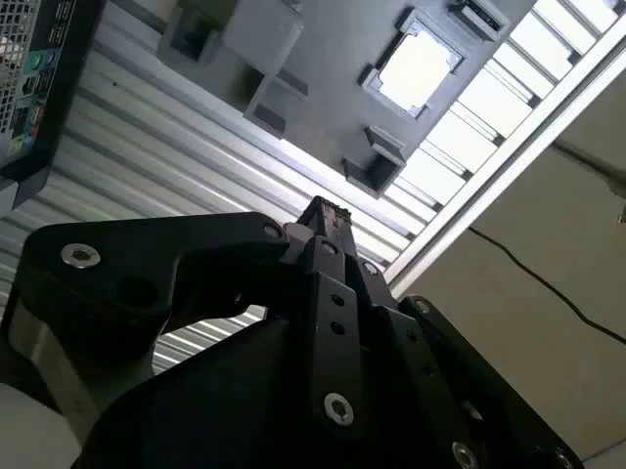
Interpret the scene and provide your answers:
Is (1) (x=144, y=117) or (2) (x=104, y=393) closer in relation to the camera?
(2) (x=104, y=393)

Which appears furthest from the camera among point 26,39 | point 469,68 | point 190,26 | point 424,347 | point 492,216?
point 492,216

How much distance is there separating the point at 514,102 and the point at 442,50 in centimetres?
8.7

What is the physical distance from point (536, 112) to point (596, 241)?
1301mm

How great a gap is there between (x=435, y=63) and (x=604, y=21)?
136mm

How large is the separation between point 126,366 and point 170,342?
431 millimetres

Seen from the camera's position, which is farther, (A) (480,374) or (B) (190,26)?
(B) (190,26)

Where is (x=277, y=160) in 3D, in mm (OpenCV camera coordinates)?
(-31, -65, 345)

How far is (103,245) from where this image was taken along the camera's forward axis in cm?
7.5

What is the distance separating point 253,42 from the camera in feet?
0.541

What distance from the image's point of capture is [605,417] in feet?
6.461

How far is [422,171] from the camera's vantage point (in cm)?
35.2

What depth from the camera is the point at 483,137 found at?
13.28 inches

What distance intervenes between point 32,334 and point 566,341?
6.428 ft

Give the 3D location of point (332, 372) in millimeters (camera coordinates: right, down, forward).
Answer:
(4, 25, 69)

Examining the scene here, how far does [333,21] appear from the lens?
0.926 ft

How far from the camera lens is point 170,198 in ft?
1.191

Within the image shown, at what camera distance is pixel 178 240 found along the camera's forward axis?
8.7 centimetres

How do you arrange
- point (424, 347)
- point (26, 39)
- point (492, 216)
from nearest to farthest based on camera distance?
point (424, 347) < point (26, 39) < point (492, 216)

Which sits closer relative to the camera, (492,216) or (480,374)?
(480,374)

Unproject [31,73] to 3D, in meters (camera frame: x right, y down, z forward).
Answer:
(-0.189, -0.108, 0.258)

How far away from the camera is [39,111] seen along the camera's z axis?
290mm

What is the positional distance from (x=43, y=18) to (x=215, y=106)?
0.123 meters
